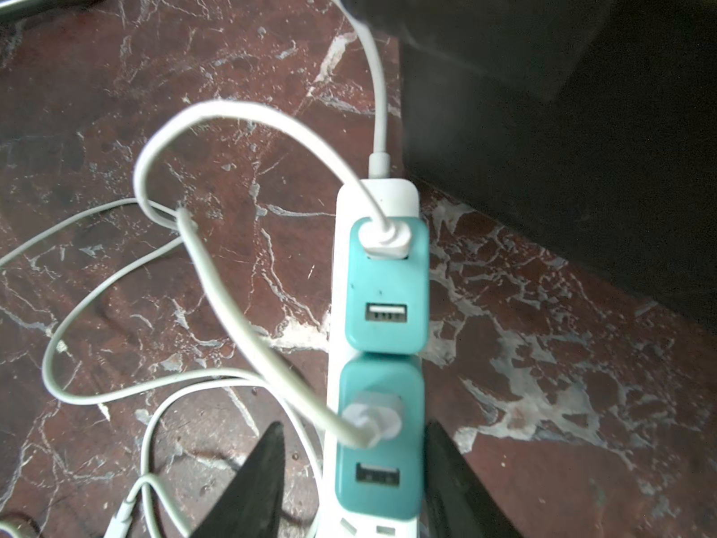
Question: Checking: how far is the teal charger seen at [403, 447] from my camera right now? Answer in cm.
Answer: 8.6 cm.

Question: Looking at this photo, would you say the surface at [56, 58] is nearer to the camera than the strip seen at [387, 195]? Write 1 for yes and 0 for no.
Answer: 0

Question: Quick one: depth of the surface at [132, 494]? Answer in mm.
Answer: 160 mm.

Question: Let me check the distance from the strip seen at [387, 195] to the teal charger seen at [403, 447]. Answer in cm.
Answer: 9.9 cm.

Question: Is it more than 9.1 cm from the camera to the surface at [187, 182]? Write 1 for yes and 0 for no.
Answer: 1

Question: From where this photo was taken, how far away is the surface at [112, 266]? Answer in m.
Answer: 0.188 m.

